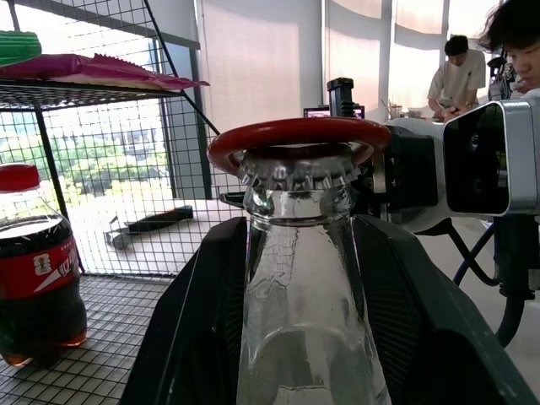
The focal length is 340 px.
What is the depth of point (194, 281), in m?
0.069
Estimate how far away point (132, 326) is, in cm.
30.6
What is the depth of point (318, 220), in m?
0.087
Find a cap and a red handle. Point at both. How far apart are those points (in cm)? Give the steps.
Cap: pixel (18, 176), depth: about 23.2 cm
Red handle: pixel (297, 131), depth: about 7.5 cm
Gap in the image plane: about 18.4 cm
Depth gap = 23.2 - 7.5 = 15.7 cm
Straight-line distance = sqrt(gap in the image plane^2 + depth gap^2) = sqrt(18.4^2 + 15.7^2) = 24.2 cm
